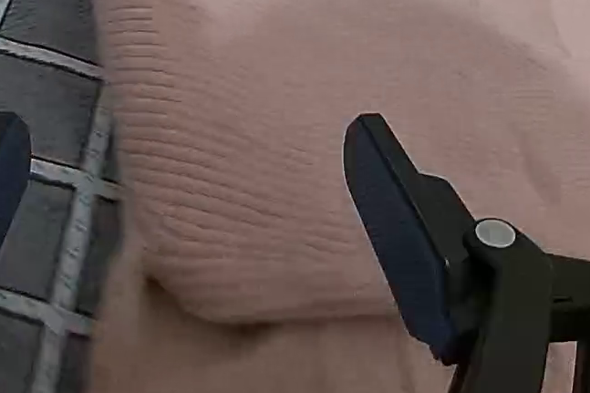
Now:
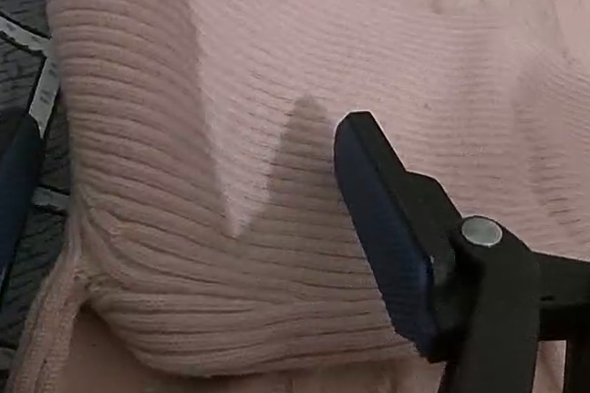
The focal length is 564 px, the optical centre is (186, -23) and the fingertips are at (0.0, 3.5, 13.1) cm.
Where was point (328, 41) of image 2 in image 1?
[340, 55]
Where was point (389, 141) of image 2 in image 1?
[400, 143]
